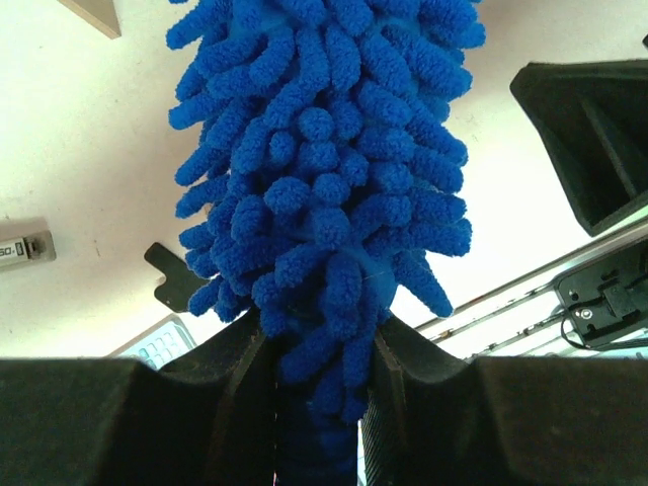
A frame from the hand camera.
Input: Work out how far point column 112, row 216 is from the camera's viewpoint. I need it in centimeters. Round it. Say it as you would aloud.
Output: forty-one centimetres
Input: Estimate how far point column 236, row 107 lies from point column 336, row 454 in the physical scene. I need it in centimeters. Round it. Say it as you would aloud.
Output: ten centimetres
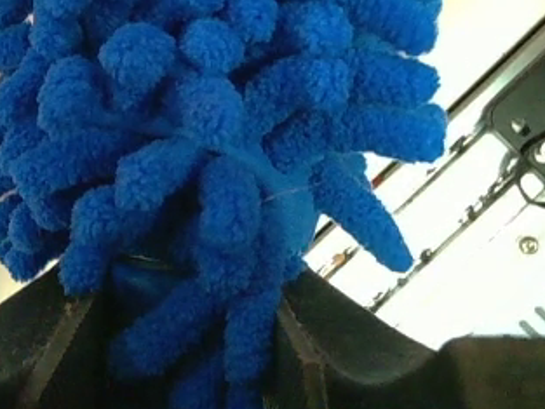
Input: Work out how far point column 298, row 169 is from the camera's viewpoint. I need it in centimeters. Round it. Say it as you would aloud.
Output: eleven centimetres
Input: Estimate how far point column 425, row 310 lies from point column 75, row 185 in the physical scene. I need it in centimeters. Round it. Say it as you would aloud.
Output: thirty-one centimetres
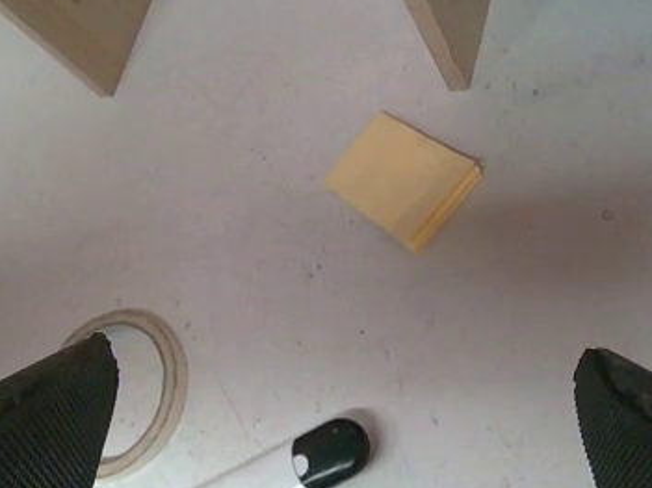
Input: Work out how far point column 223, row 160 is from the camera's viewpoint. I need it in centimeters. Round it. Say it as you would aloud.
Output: forty-four centimetres
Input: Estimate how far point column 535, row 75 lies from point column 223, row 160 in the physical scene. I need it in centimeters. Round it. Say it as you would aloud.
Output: eighteen centimetres
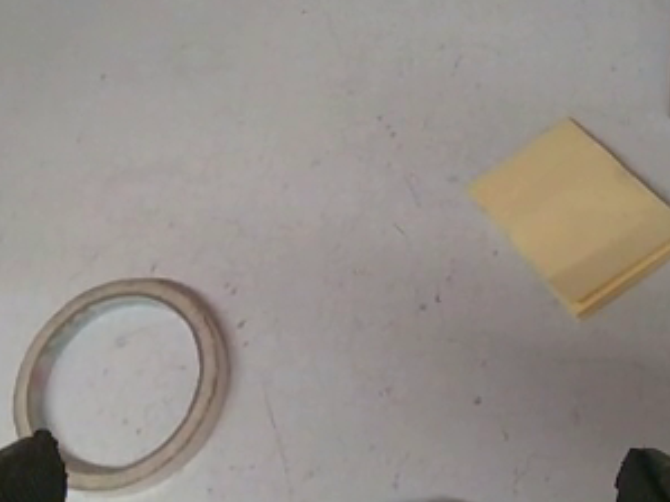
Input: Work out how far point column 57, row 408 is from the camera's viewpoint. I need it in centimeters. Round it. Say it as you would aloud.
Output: thirty-seven centimetres
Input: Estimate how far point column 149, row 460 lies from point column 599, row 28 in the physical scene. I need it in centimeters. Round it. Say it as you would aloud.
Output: twenty-six centimetres
